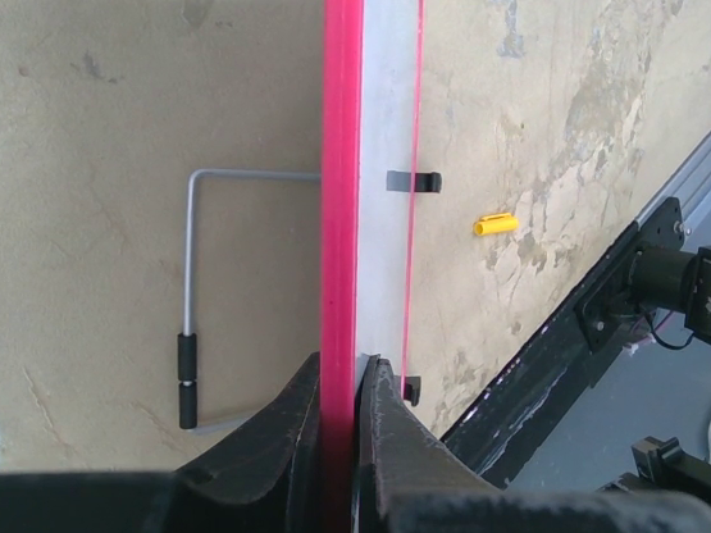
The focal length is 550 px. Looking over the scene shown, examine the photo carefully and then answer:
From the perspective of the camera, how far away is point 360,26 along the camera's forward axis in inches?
3.68

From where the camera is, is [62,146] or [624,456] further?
[624,456]

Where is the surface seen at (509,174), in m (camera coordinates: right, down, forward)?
(0.128, -0.076, 0.452)

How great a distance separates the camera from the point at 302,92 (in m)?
0.328

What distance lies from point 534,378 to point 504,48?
0.303m

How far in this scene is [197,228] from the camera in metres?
0.308

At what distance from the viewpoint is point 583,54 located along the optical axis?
478 mm

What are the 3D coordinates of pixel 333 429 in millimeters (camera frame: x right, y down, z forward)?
(-4, 30, 102)

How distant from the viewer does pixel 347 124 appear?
95 millimetres

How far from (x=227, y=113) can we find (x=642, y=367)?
1.954ft

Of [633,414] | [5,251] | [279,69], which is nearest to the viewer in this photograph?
[5,251]

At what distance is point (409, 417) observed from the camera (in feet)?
0.327

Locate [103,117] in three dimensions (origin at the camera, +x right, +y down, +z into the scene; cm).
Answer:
(-12.1, -7.2, 27.0)

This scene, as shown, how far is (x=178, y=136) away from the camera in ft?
0.958

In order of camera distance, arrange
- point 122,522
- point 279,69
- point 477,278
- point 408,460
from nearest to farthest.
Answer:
point 122,522, point 408,460, point 279,69, point 477,278

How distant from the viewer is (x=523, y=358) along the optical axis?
51.1cm

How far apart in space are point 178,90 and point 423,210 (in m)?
0.189

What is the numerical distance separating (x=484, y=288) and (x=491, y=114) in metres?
0.142

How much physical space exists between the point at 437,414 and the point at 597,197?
0.269 m

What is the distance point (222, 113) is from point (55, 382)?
164 millimetres

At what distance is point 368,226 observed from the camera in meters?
0.112

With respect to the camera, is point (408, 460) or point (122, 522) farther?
point (408, 460)
